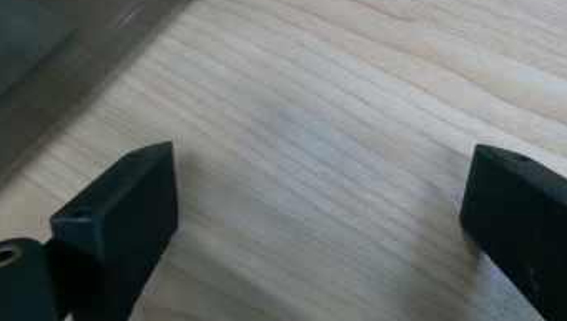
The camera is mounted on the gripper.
The z-distance from the camera to the point at (489, 142) is 11cm.
Measured point to point, the point at (331, 153) and the point at (223, 290) are 5cm apart.
The depth of the point at (286, 167) is 11cm.
The camera is separated from the point at (223, 290) by 9cm.
The camera depth at the point at (288, 202) is 10cm.
The Euclidean distance from the point at (489, 142) to the point at (286, 167) measures 6cm.
The depth of the point at (47, 207) is 10cm.
